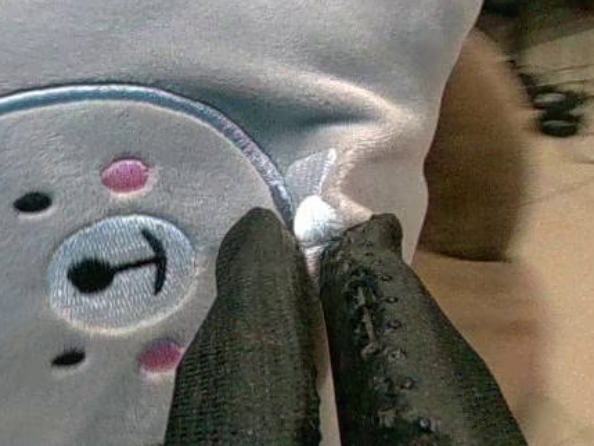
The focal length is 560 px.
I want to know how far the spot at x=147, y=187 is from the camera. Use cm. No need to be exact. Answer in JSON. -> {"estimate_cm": 11}
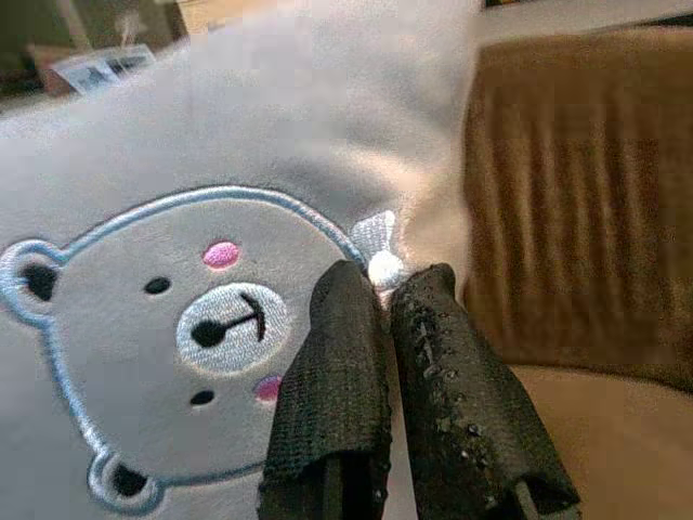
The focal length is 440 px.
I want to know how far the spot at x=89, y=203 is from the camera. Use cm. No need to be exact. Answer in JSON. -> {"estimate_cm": 11}
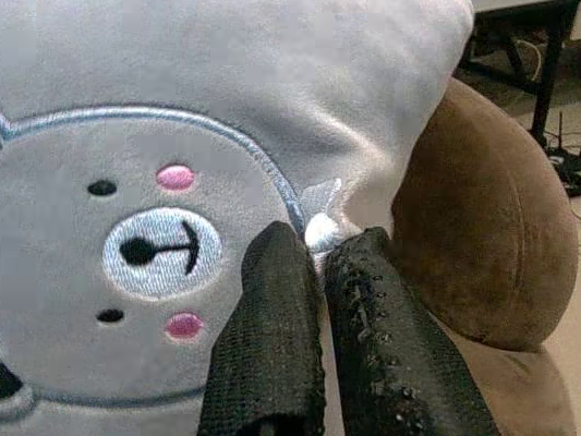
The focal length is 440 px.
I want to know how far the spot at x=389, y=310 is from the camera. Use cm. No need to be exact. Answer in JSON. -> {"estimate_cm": 7}
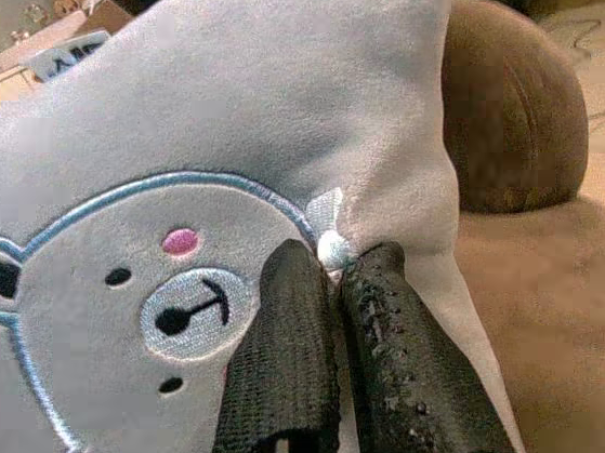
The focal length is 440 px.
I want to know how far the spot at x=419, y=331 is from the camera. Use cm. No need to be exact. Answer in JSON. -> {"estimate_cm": 7}
